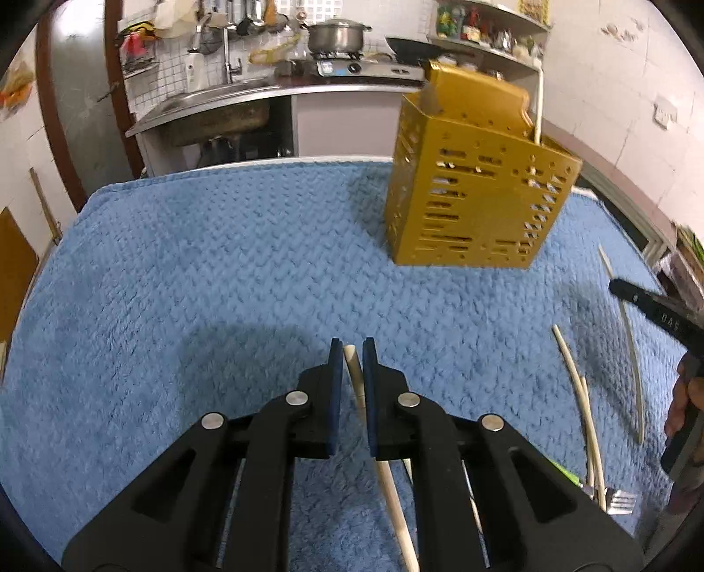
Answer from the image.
<question>I want the depth gap: how far behind the point at (x=535, y=358) is the point at (x=427, y=55)? Measure in cm.</question>
<answer>Around 76.0 centimeters.</answer>
<question>between the point at (x=173, y=123) and the point at (x=231, y=335) which is further from camera</question>
<answer>The point at (x=173, y=123).</answer>
<question>I wonder if the point at (x=181, y=387) is further away from the camera than the point at (x=210, y=196).</question>
<answer>Nope.</answer>
<question>Find the depth of the point at (x=130, y=173). Measure in cm.</question>
<answer>Around 111.1 centimeters.</answer>
